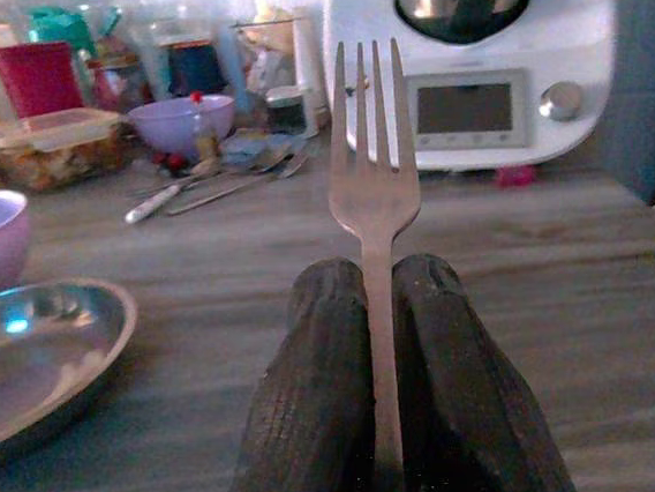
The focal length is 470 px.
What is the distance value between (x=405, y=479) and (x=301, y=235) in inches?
12.09

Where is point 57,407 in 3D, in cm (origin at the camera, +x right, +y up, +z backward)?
(-11.0, -6.6, -19.0)

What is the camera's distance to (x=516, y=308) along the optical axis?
0.259 m

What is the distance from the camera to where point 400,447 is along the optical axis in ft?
0.229

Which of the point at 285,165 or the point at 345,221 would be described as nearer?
the point at 345,221

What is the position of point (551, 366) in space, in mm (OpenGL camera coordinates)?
(106, -57, -217)

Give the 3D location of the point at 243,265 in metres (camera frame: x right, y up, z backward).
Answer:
(-0.061, -0.014, -0.337)

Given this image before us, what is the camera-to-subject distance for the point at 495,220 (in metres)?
0.361

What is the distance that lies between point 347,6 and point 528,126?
0.232 m

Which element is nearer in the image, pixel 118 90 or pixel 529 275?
pixel 529 275

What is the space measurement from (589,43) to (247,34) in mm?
432

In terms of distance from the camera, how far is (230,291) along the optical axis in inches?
11.97

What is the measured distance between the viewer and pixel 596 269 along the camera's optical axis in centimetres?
28.6

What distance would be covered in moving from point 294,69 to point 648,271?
0.509 m

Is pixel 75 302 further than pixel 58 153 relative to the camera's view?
No

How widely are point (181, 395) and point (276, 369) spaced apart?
0.179 metres

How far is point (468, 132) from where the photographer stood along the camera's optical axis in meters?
0.427

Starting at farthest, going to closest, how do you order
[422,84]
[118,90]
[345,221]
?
[118,90]
[422,84]
[345,221]

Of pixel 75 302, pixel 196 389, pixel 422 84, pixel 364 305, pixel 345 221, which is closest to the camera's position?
pixel 364 305

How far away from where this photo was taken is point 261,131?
24.10 inches

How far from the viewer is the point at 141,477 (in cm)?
18.7

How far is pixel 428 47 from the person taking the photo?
0.462m

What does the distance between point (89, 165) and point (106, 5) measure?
31.6cm
